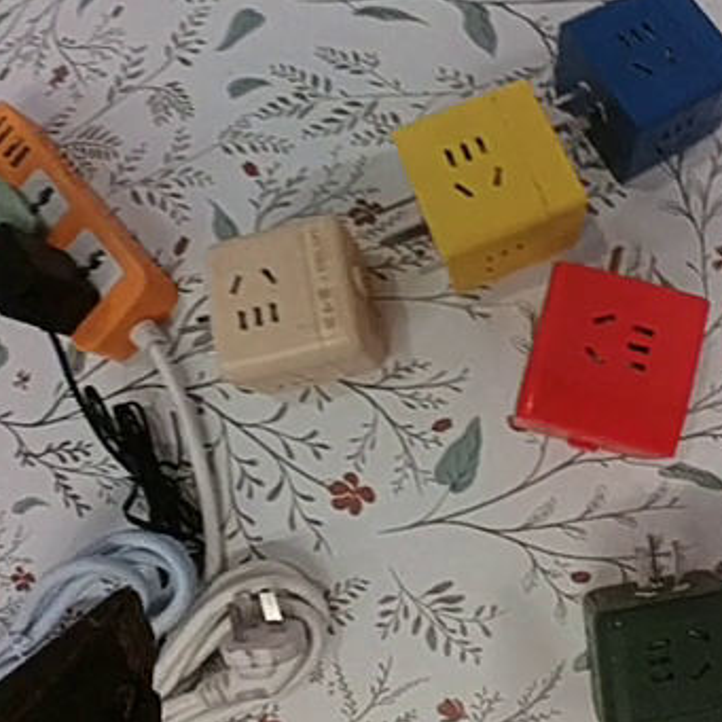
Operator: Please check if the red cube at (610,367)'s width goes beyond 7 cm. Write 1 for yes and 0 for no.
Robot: 0
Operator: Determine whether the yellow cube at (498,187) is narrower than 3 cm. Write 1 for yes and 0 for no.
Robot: 0
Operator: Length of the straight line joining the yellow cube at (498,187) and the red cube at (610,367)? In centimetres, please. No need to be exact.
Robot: The direct distance between the yellow cube at (498,187) and the red cube at (610,367) works out to 8 cm.
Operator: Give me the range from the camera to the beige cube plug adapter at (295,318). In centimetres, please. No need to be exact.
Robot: The estimated depth of the beige cube plug adapter at (295,318) from the camera is 26 cm.
